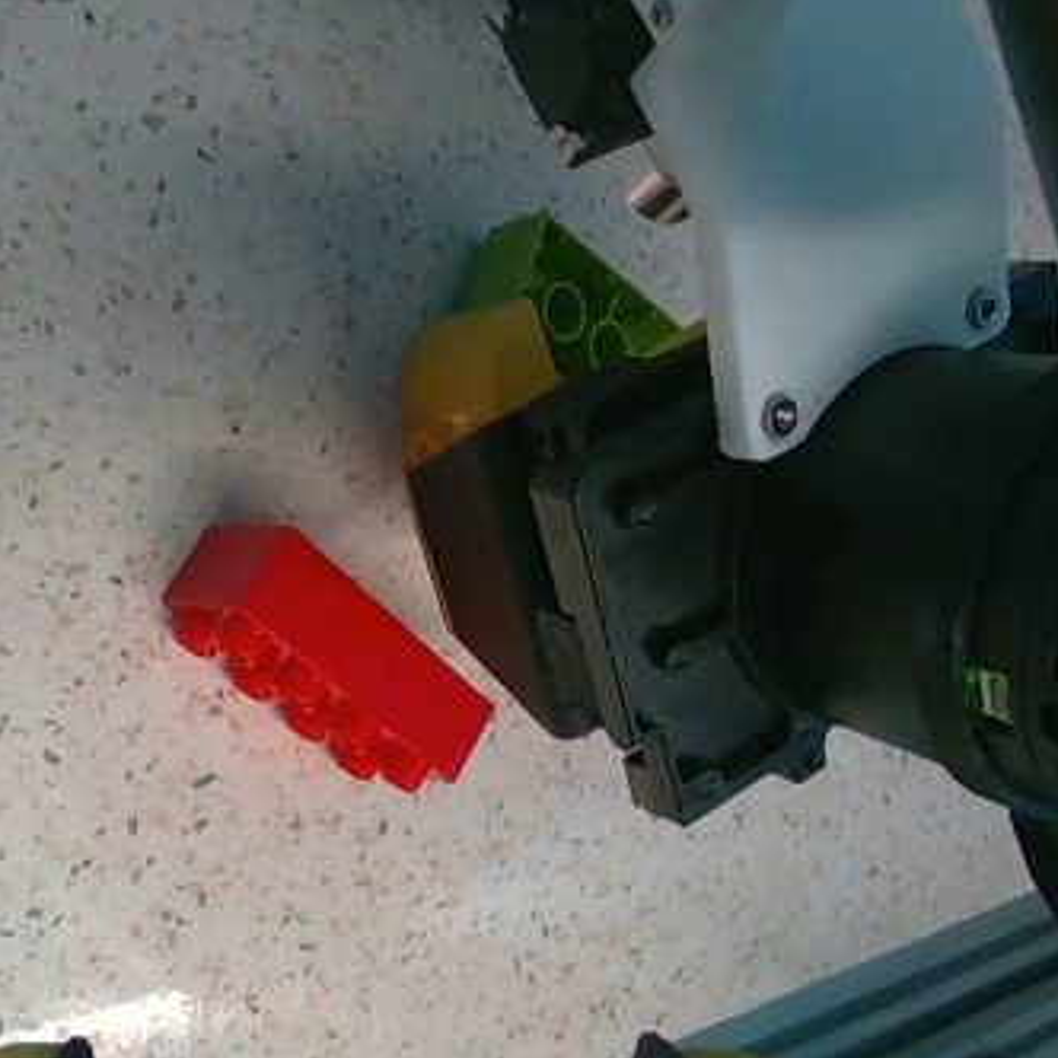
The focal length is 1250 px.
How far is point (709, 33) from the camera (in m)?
0.149
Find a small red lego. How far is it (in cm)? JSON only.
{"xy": [256, 600], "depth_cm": 22.5}
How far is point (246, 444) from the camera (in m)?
0.257
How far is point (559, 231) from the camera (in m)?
0.273
